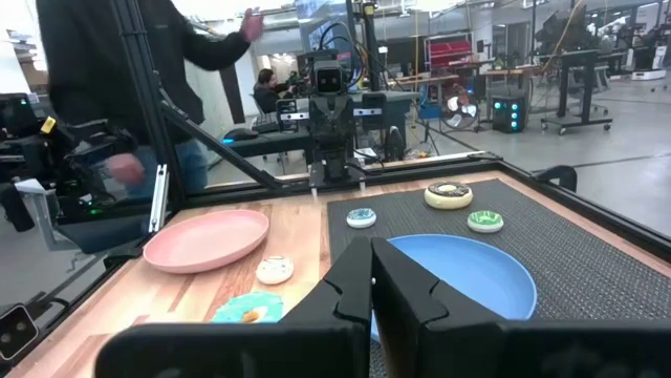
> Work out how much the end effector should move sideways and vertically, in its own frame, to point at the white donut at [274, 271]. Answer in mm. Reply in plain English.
The sideways and vertical offset from the gripper's axis to the white donut at [274, 271] is 93 mm left and 199 mm down.
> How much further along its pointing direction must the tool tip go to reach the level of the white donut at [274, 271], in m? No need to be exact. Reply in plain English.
The forward distance from the fingertips along the gripper's axis to the white donut at [274, 271] is 0.29 m.
